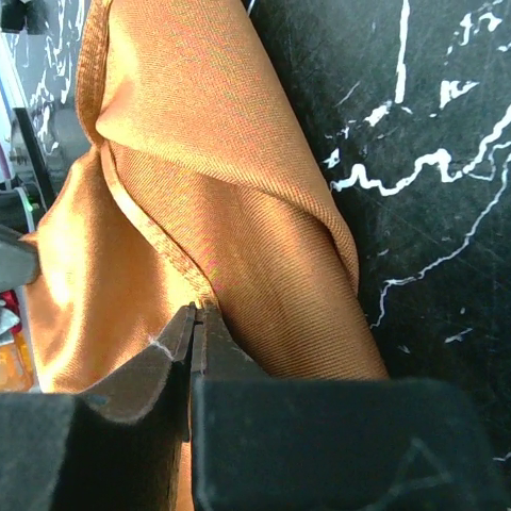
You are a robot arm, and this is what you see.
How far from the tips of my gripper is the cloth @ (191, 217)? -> About 3.6 centimeters.
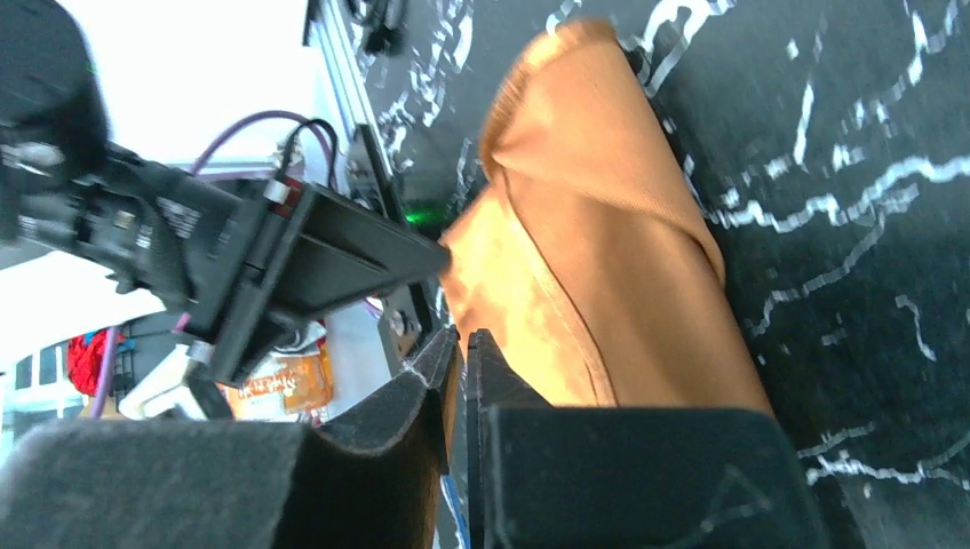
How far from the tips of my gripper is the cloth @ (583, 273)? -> About 5.4 centimeters.
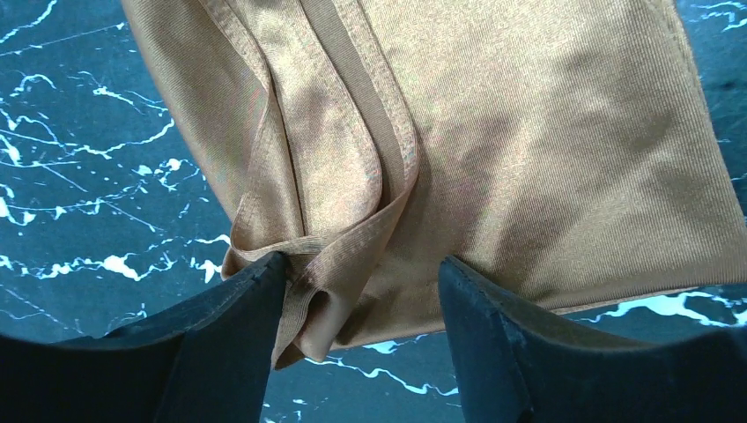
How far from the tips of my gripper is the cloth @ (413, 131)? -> About 5.3 centimeters.
